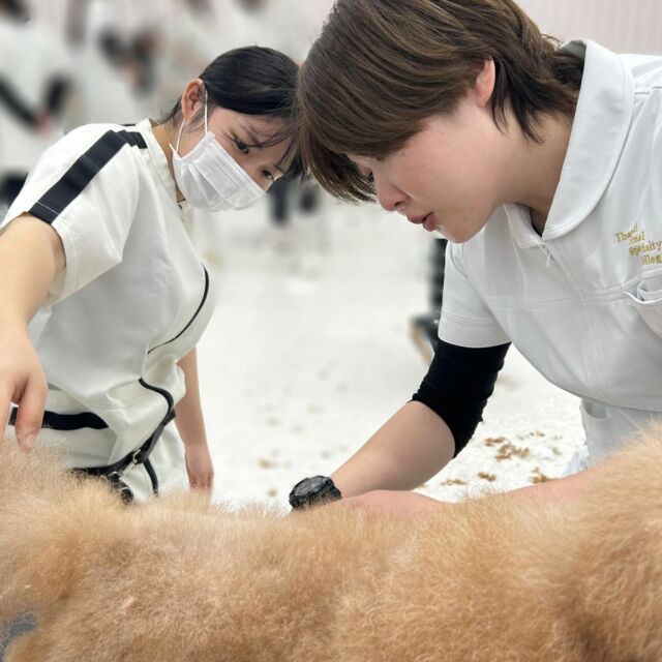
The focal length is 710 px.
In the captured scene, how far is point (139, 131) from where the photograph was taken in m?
0.94

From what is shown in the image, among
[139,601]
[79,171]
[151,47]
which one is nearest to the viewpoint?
[139,601]

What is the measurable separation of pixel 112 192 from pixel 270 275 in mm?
2946

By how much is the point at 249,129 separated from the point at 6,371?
0.47 meters

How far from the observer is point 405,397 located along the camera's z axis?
2.29 meters

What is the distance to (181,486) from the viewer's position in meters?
0.60

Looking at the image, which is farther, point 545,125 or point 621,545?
point 545,125

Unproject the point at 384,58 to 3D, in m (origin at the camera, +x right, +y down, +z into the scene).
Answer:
(0.04, -0.23, 0.59)

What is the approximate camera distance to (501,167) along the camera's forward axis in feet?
2.13

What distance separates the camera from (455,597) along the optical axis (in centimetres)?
37

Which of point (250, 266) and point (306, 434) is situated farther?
point (250, 266)

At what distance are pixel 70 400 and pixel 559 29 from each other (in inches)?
72.2

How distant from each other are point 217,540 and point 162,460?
0.67 m

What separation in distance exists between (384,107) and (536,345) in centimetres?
34

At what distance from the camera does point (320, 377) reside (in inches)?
102

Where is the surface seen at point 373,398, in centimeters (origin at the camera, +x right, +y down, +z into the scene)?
(14, 23, 236)

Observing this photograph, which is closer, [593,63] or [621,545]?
[621,545]

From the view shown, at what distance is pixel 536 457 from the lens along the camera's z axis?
991mm

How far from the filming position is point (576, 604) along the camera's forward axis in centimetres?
35

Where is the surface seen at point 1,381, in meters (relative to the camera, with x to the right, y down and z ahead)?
(-0.26, 0.04, 0.56)

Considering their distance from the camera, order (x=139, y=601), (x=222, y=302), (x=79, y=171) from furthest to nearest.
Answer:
1. (x=222, y=302)
2. (x=79, y=171)
3. (x=139, y=601)

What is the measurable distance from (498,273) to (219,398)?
1.74 m

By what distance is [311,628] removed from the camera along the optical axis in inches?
16.3
